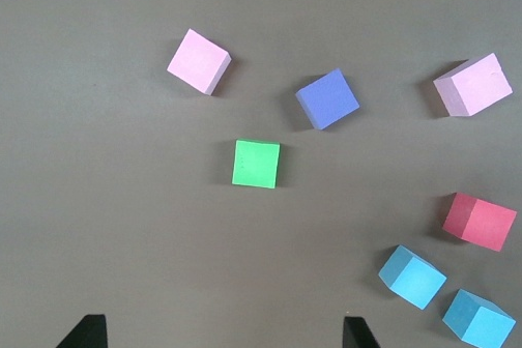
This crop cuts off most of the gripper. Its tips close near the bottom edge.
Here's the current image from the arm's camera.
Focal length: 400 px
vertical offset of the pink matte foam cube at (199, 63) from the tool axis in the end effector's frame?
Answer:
Move 19.4 cm up.
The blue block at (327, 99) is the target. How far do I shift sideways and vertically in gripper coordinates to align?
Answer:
Move the gripper 11.4 cm right and 14.7 cm up.
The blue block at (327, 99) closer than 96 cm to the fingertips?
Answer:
yes
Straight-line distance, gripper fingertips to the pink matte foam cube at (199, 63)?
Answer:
43.9 cm, roughly.
